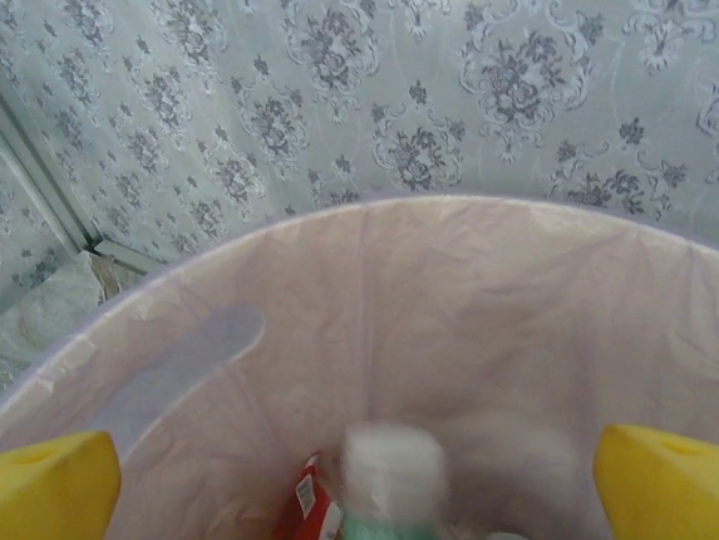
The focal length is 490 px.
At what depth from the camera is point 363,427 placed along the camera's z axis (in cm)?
27.4

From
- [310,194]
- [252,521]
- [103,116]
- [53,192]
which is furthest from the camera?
[53,192]

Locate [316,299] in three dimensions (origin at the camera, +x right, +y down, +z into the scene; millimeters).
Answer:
(-18, 12, 204)

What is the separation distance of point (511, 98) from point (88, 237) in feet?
1.987

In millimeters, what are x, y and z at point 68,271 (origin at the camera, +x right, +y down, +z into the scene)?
(-364, 2, 602)

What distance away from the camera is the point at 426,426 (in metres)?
0.278

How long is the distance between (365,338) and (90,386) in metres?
0.117

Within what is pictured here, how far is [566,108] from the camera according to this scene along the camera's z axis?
9.94 inches

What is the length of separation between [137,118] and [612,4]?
0.390 metres

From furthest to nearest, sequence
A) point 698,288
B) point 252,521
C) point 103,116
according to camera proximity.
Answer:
point 103,116 > point 252,521 > point 698,288

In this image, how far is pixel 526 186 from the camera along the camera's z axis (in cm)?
29.4

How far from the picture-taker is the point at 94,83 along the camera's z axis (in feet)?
1.435

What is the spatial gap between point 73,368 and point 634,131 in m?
0.262

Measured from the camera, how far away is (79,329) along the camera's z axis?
146mm

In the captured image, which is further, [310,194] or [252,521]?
[310,194]

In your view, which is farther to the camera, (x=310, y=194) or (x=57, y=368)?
(x=310, y=194)

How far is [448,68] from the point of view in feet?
0.882

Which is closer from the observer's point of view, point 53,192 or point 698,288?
point 698,288

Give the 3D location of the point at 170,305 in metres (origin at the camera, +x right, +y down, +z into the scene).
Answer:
(-0.064, 0.012, 0.163)

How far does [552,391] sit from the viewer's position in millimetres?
231

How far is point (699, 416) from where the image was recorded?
18.3 cm

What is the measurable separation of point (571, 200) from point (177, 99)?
311 millimetres

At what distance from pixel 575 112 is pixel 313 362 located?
0.183m
